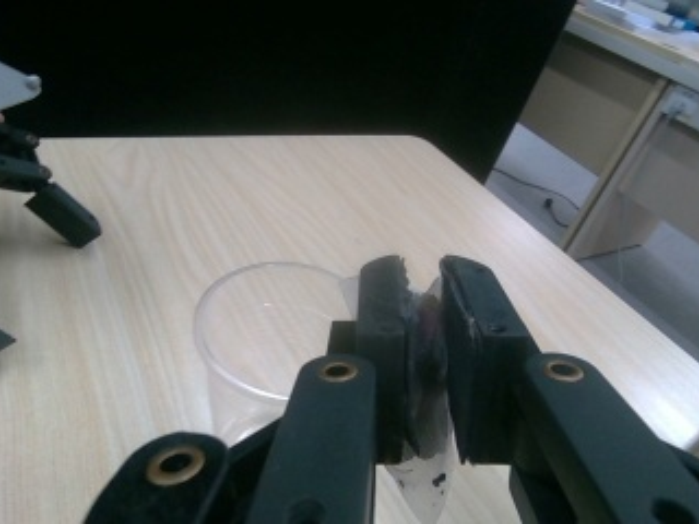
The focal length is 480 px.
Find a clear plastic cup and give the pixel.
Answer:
(243, 317)

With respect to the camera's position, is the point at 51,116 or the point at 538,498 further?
the point at 51,116

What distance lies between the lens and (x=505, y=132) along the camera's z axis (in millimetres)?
1356

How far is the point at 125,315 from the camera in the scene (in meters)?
0.285

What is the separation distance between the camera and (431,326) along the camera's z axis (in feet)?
0.300

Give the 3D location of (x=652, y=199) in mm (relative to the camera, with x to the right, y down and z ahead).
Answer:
(943, -194, 1418)

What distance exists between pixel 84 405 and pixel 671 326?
6.012ft

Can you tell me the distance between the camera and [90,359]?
0.258 metres

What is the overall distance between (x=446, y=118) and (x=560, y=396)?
4.033ft

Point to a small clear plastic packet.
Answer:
(424, 468)

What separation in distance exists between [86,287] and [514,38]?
1.172 m

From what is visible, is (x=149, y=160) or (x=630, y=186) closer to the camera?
(x=149, y=160)

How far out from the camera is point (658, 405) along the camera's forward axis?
32.0 cm

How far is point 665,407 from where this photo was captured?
0.318 m

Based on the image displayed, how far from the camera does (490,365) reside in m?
0.074

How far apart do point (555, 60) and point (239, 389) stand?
1.734m

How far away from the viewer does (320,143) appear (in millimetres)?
515

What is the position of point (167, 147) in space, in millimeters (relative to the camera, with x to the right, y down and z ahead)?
(-165, -104, 441)

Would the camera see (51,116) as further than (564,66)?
No
